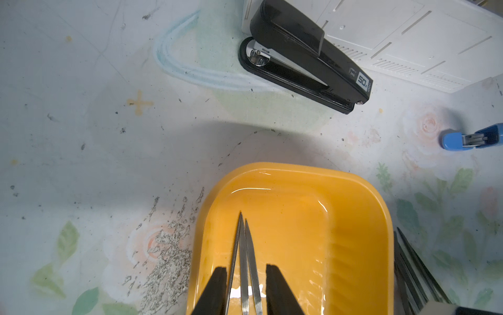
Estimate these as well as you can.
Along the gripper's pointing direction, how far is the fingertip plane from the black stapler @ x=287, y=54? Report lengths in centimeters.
About 13.2 centimeters along the axis.

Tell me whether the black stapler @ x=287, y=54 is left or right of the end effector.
I'm going with right.

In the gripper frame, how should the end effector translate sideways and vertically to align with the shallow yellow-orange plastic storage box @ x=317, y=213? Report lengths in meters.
Move the gripper 0.083 meters right and 0.049 meters down.

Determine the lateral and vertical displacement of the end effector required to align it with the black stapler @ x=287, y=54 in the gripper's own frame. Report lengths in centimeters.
Aligning the claw with the black stapler @ x=287, y=54 in gripper coordinates takes 3.9 centimeters right and 10.3 centimeters up.

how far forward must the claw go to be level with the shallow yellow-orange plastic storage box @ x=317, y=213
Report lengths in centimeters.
9.8 centimeters forward.

